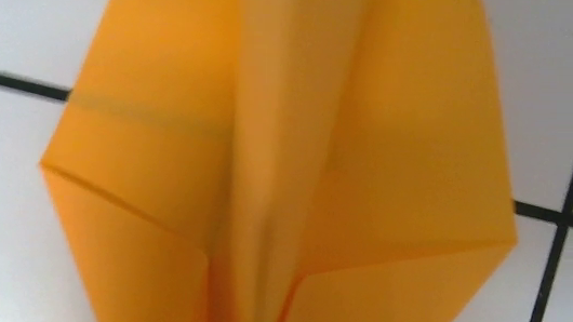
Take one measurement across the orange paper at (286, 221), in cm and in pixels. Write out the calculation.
Physical span ≈ 12.8 cm
Opposite edges: (63, 221), (512, 221)
Span in the image = 512 − 63 = 449 px
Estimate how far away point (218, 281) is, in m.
0.118
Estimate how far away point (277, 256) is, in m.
0.114
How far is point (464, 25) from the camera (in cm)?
11.7
